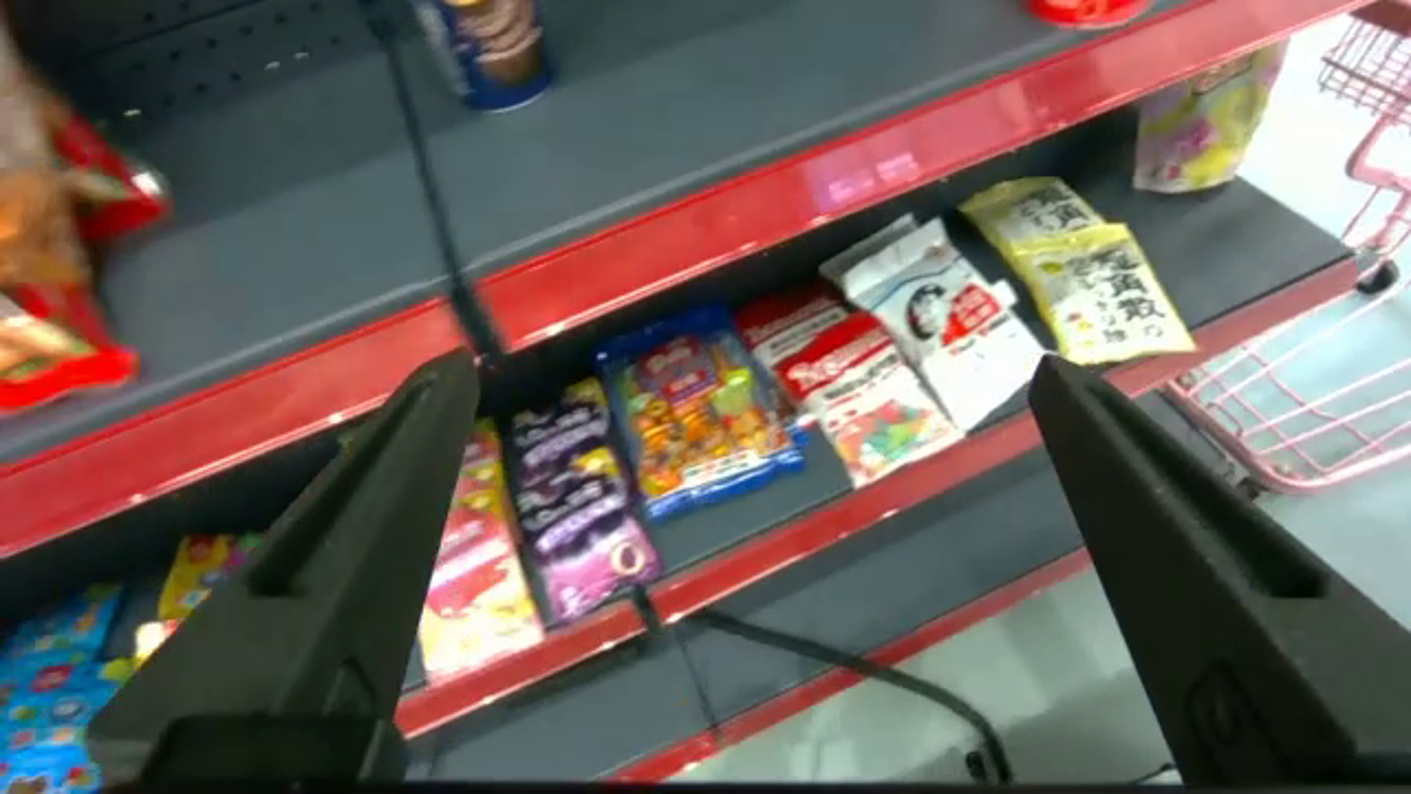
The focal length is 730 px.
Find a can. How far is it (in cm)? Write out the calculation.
Pixel: (481, 31)
Opposite edges: (433, 55), (545, 55)
Size in pixels = 545 - 433 = 112 px
True size: about 6.8 cm
Depth = focal length * true size / size in pixels = 730 * 6.8 / 112 = 44.3 cm
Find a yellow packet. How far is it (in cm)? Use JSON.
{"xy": [1085, 272], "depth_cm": 81.3}
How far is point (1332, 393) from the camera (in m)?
1.216
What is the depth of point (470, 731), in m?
1.028
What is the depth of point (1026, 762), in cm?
100.3
